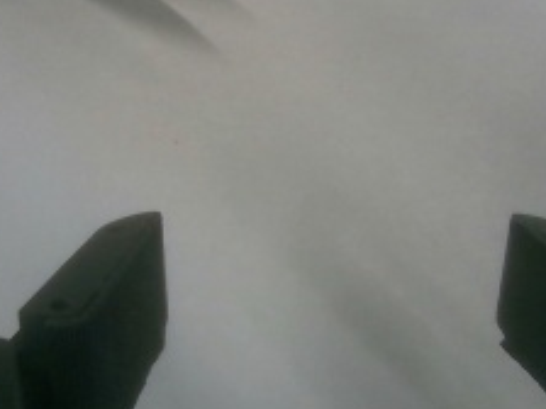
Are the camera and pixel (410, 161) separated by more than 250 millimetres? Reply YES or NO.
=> NO
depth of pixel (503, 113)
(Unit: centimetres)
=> approximately 16.6 centimetres
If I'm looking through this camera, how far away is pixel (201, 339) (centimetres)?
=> approximately 15.9 centimetres
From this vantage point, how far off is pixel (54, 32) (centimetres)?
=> approximately 19.3 centimetres
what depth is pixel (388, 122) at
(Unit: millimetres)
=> approximately 170 millimetres
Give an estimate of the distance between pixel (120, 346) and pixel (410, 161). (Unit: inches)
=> approximately 4.5 inches
